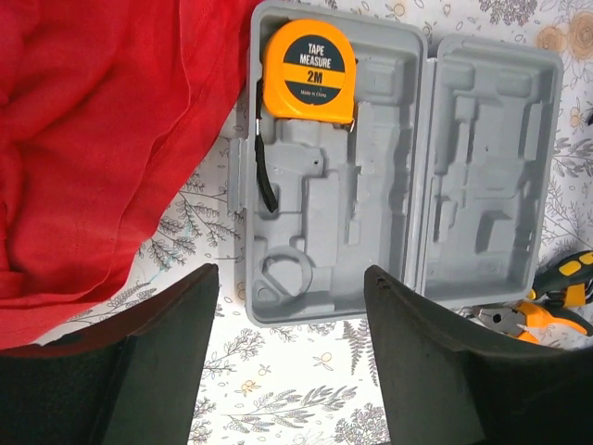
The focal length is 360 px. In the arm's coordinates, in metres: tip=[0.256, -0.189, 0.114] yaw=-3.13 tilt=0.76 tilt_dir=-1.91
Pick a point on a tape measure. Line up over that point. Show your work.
Tape measure: pixel (309, 60)
Going straight down, the gripper lands at: (248, 233)
Gap right in the picture ≈ 0.036 m
Gap up in the picture ≈ 0.106 m
Picture right, in the arm's axes = (cos(yaw), sin(yaw)) = (cos(-3.13), sin(-3.13)) = (-1.000, -0.012)
Picture up, in the arm's axes = (-sin(yaw), cos(yaw)) = (0.012, -1.000)
Move = gap right · picture right + gap up · picture up = 0.036 · (-1.000, -0.012) + 0.106 · (0.012, -1.000) = (-0.035, -0.106) m
Goal = tip + move = (0.256, -0.189) + (-0.035, -0.106) = (0.221, -0.295) m
Length of the move = √((-0.035)² + (-0.106)²) = 0.112 m
Lined up before moving (within 0.02 m)? 0.112 ≥ 0.02, so no
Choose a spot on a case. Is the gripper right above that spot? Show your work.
Case: pixel (429, 194)
Going straight down, the gripper lands at: (248, 233)
Gap right in the picture ≈ 0.133 m
Gap up in the picture ≈ 0.022 m
Picture right, in the arm's axes = (cos(yaw), sin(yaw)) = (cos(-3.13), sin(-3.13)) = (-1.000, -0.012)
Picture up, in the arm's axes = (-sin(yaw), cos(yaw)) = (0.012, -1.000)
Move = gap right · picture right + gap up · picture up = 0.133 · (-1.000, -0.012) + 0.022 · (0.012, -1.000) = (-0.133, -0.024) m
Goal = tip + move = (0.256, -0.189) + (-0.133, -0.024) = (0.123, -0.213) m
Length of the move = √((-0.133)² + (-0.024)²) = 0.135 m
Lined up (within 0.02 m)? 0.135 ≥ 0.02, so no
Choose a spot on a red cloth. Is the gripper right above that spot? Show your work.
Red cloth: pixel (120, 88)
Going straight down, the gripper lands at: (248, 233)
Gap right in the picture ≈ -0.069 m
Gap up in the picture ≈ 0.085 m
Picture right, in the arm's axes = (cos(yaw), sin(yaw)) = (cos(-3.13), sin(-3.13)) = (-1.000, -0.012)
Picture up, in the arm's axes = (-sin(yaw), cos(yaw)) = (0.012, -1.000)
Move = gap right · picture right + gap up · picture up = -0.069 · (-1.000, -0.012) + 0.085 · (0.012, -1.000) = (0.070, -0.084) m
Goal = tip + move = (0.256, -0.189) + (0.070, -0.084) = (0.326, -0.273) m
Length of the move = √(0.070² + (-0.084)²) = 0.109 m
Lined up (within 0.02 m)? 0.109 ≥ 0.02, so no
